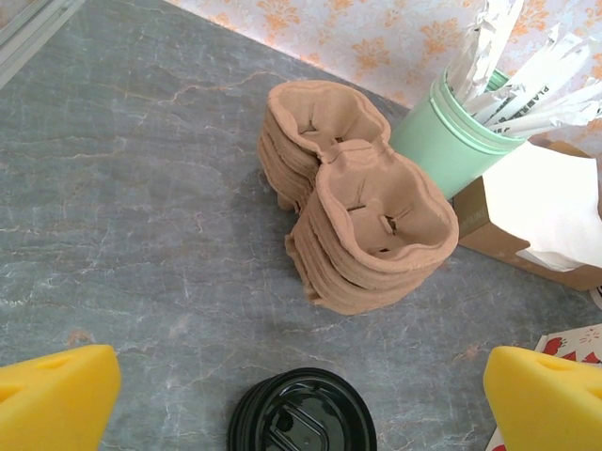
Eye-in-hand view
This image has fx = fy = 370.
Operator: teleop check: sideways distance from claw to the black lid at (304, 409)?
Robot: Close to 0.1 inches right.
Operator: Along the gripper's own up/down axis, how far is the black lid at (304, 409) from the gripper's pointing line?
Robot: Should be 6.4 inches down.
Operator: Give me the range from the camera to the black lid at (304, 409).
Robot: The black lid at (304, 409) sits about 10.5 inches away.
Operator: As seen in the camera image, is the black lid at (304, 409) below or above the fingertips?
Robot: The black lid at (304, 409) appears below the fingertips in the camera image.
